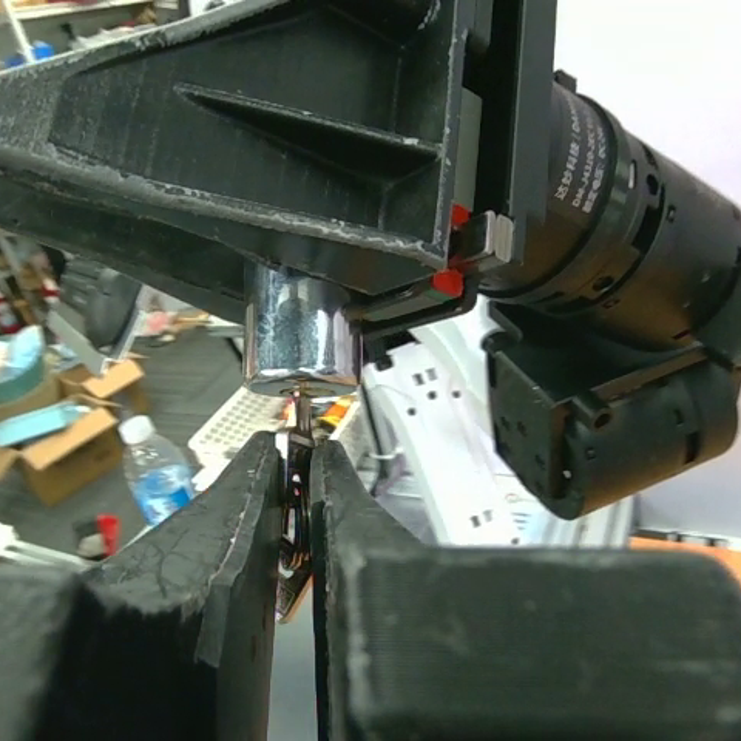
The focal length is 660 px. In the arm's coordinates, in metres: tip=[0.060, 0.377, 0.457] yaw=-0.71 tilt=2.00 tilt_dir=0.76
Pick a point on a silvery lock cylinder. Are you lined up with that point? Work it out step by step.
Silvery lock cylinder: pixel (301, 340)
Where the gripper would land if lowered straight down: (298, 446)
Error right in the picture ≈ 0.009 m
Error up in the picture ≈ -0.011 m, after correcting for the viewing angle (in raw pixels, the point is above the landing spot)
Picture right, in the arm's axes = (cos(yaw), sin(yaw)) = (cos(-0.71), sin(-0.71)) = (0.758, -0.652)
Picture up, in the arm's axes = (-sin(yaw), cos(yaw)) = (0.652, 0.758)
Move = error right × picture right + error up × picture up = 0.009 × (0.758, -0.652) + (-0.011) × (0.652, 0.758) = (0.000, -0.014) m
New position = tip + move = (0.060, 0.377) + (0.000, -0.014) = (0.060, 0.363) m
Distance to move = √(0.000² + (-0.014)²) = 0.014 m
Lined up (within 0.02 m)? 0.014 < 0.02, so yes
